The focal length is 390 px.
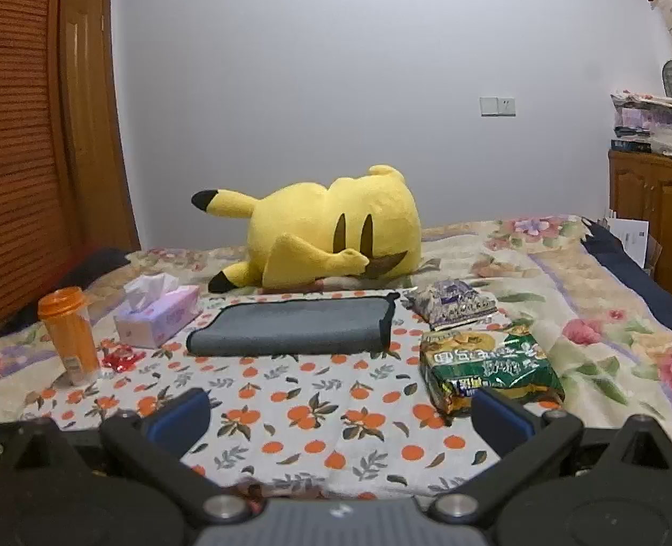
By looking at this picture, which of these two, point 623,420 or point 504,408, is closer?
point 504,408

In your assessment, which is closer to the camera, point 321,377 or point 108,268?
point 321,377

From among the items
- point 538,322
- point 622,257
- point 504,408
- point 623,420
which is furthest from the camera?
point 622,257

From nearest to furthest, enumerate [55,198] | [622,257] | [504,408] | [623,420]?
[504,408] < [623,420] < [622,257] < [55,198]

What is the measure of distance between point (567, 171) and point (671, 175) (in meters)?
0.617

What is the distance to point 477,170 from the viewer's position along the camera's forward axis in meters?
1.741

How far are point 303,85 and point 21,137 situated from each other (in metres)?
1.292

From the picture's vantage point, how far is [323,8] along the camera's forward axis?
160.5cm

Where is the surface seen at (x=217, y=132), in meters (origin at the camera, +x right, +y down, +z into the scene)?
(-0.602, -0.720, 1.871)

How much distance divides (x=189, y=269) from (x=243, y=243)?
37.81 inches

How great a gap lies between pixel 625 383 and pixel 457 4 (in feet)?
5.984

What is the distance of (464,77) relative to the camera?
5.305 feet

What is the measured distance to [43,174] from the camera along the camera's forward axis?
88.8 centimetres

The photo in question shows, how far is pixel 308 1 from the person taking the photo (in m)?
1.602

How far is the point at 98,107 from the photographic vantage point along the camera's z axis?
67.24 inches

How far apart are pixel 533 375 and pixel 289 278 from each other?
537mm

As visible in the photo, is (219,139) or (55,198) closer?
(55,198)

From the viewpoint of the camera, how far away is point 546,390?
35.9cm

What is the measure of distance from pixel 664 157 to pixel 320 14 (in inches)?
64.89

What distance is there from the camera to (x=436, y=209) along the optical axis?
6.016 ft

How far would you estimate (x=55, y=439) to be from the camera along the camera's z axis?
0.062m

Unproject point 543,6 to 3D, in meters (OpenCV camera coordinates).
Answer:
(1.000, -1.333, 1.411)

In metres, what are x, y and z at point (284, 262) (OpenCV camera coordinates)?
(-0.100, -0.022, 0.775)
